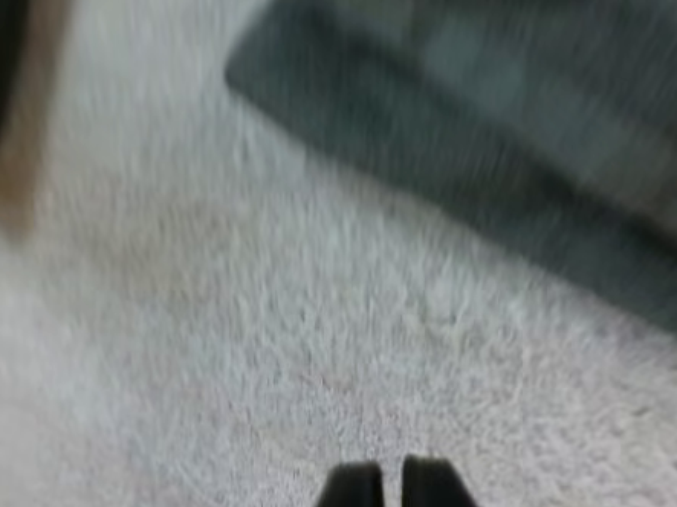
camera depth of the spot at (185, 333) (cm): 33
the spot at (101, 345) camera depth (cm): 35
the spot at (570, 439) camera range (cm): 25
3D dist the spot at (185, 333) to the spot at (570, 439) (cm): 14
